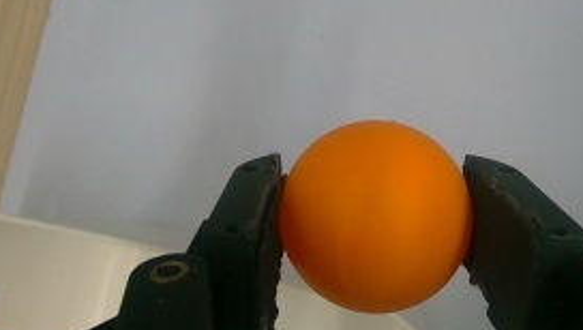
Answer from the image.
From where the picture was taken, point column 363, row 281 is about 0.078 meters away.
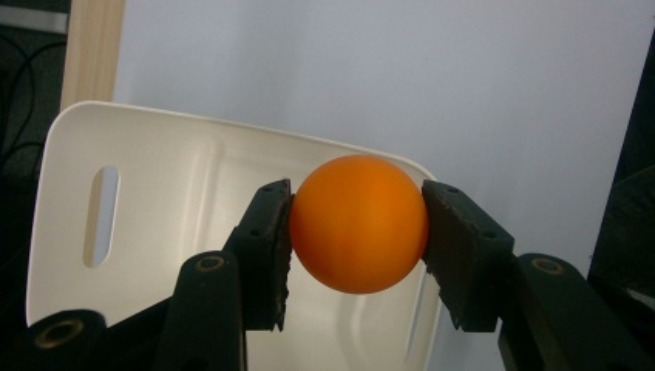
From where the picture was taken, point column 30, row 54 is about 1.483 meters away.
